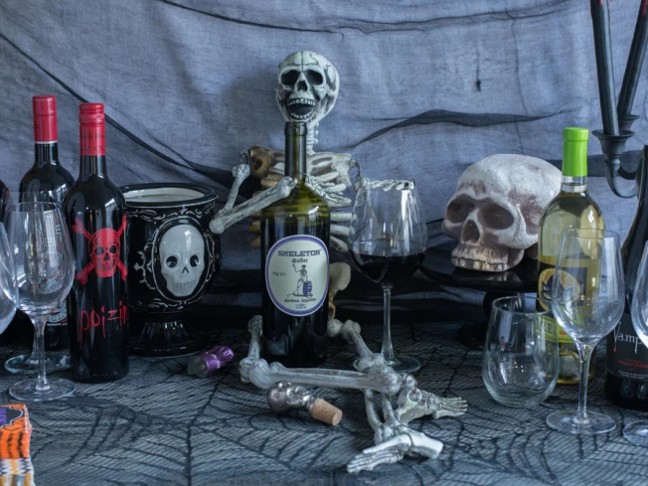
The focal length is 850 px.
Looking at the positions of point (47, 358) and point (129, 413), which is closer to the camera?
point (129, 413)

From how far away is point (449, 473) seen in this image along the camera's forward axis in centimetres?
85

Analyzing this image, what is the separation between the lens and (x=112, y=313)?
1070mm

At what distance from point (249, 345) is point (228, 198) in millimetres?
256

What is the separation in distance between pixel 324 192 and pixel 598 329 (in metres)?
0.49

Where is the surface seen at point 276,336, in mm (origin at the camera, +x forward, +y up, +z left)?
(1128, -123, 62)

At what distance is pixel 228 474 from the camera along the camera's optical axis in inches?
33.4

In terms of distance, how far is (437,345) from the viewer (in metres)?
1.27

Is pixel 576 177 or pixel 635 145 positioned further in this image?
pixel 635 145

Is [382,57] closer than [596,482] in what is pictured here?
No

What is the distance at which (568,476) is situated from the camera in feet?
2.79

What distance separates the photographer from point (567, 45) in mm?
1362

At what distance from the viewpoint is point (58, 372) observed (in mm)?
1140

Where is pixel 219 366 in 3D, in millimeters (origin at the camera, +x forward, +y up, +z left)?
(1132, -164, 139)

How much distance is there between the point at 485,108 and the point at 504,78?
0.19ft

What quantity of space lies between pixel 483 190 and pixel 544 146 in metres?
0.24

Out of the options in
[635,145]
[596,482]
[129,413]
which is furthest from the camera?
[635,145]

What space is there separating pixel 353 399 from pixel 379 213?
0.24 m

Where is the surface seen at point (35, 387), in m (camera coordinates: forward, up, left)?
(1.06, -0.18, 0.36)

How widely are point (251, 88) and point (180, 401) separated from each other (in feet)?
1.80

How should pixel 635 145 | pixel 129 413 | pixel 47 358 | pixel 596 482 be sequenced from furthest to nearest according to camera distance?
pixel 635 145 > pixel 47 358 > pixel 129 413 > pixel 596 482

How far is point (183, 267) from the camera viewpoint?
1173 mm

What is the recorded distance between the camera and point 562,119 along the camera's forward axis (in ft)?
4.56
